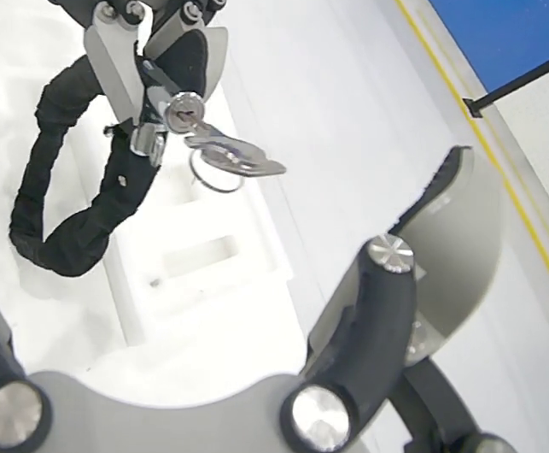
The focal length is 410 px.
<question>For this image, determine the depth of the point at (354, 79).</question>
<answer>2084 mm</answer>
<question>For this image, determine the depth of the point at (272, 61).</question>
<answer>1708 mm</answer>
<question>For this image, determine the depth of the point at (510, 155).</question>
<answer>2915 mm</answer>
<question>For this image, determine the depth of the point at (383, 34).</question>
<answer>2508 mm</answer>
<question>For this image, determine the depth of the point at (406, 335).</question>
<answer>84 mm</answer>
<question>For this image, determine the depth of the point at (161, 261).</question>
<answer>420 mm</answer>
